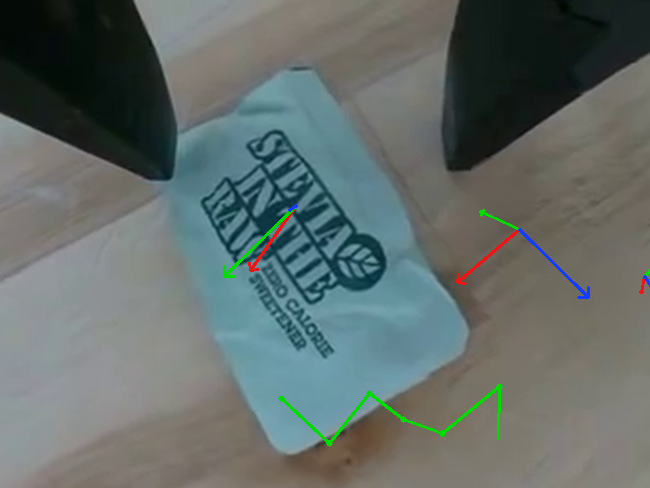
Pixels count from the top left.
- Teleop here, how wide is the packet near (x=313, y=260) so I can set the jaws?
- 1.3 inches
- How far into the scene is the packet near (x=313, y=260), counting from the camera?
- 3.7 inches
